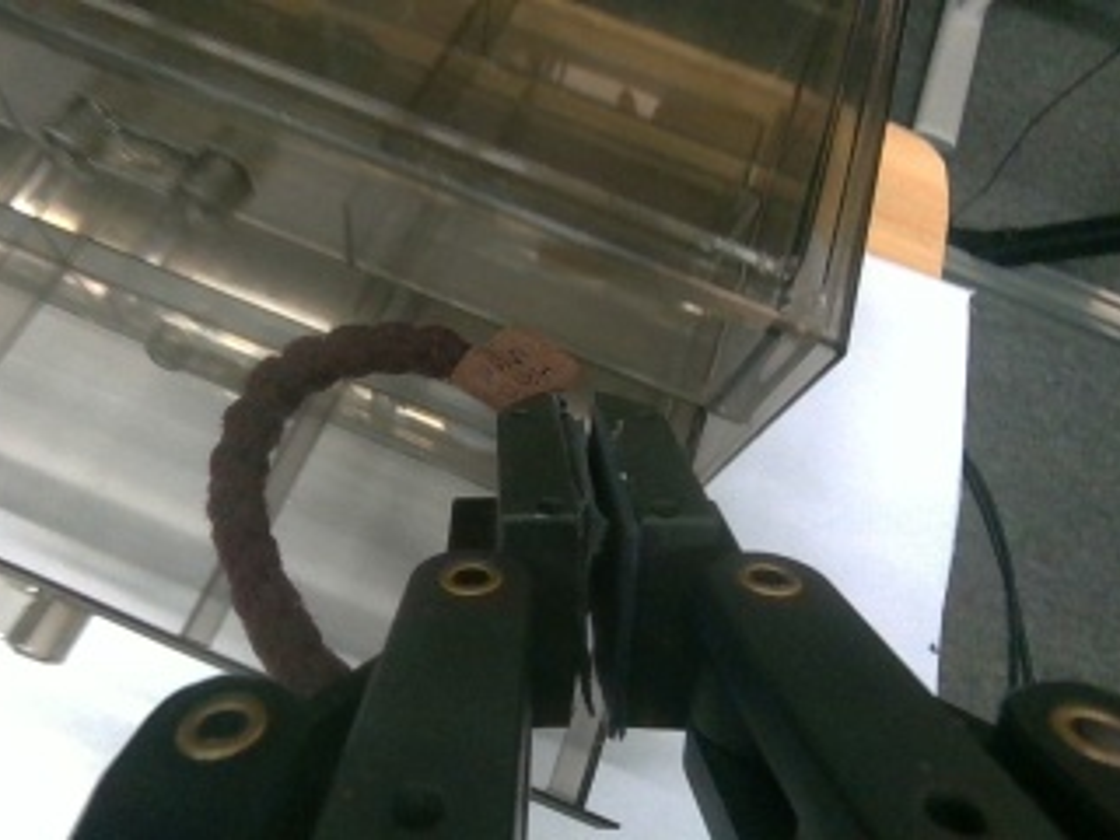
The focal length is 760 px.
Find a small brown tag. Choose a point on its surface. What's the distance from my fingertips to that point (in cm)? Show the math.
Where the fingertips would meet: pixel (559, 463), depth ≈ 11.2 cm
Small brown tag: pixel (519, 365), depth ≈ 12.6 cm
Ahead = object depth − fingertip depth = 12.6 − 11.2 = 1.4 cm
Right of the fingertips ≈ -0.5 cm
Down from the fingertips ≈ -1.5 cm
Total distance = √(ahead² + right² + down²) = √(1.4² + (-0.5)² + (-1.5)²) = 2.1 cm
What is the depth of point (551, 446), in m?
0.093
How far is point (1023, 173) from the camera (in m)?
1.267
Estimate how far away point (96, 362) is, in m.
0.206
